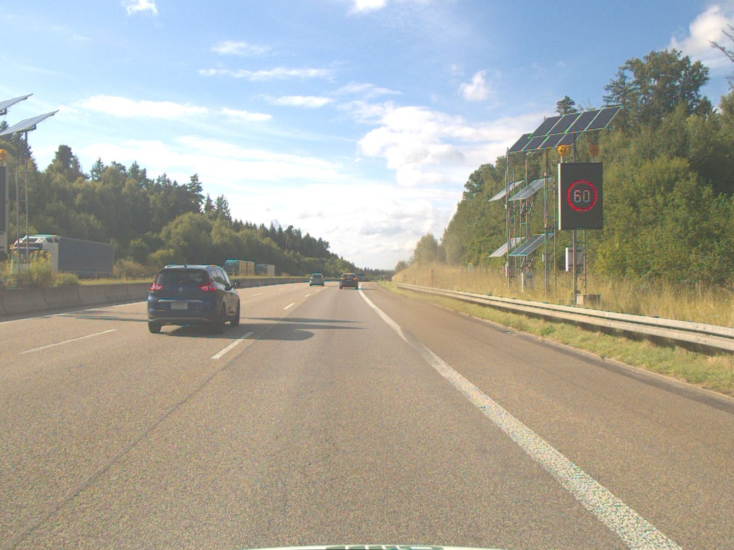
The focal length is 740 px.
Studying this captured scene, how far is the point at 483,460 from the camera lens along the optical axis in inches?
246

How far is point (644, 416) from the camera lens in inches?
329

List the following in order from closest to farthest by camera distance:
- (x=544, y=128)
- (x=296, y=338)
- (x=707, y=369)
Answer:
1. (x=707, y=369)
2. (x=296, y=338)
3. (x=544, y=128)

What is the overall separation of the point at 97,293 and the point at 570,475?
1192 inches

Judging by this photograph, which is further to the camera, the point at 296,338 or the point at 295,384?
the point at 296,338

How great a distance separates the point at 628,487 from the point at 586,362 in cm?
822

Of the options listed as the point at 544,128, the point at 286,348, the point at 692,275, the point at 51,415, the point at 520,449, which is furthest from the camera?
the point at 692,275

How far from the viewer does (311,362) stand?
1292 cm

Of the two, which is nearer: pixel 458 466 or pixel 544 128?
pixel 458 466

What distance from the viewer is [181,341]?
1619cm

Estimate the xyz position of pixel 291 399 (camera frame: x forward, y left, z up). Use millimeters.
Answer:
(9034, 926, -1457)

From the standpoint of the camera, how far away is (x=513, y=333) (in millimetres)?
20396

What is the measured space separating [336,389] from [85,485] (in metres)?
4.91

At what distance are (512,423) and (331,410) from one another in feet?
6.56

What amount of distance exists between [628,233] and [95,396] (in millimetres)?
37944

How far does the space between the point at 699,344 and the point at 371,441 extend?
26.8 feet

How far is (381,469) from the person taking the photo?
5.90 m

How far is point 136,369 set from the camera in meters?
11.5

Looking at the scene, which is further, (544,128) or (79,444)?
(544,128)

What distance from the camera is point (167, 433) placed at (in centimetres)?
696

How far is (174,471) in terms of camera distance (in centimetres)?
576

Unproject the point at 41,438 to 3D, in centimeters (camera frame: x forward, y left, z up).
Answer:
(676, 301, -144)

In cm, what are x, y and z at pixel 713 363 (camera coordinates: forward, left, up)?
(1178, -542, -132)
